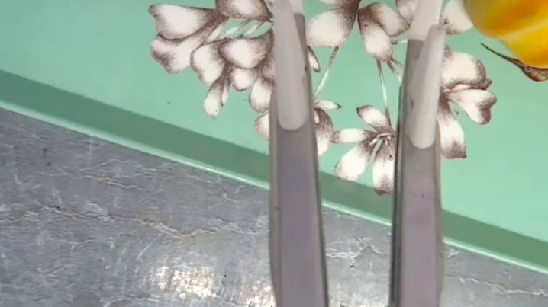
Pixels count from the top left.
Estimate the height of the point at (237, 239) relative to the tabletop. Its height is 0.000 meters.
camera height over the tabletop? It's 0.251 meters up.
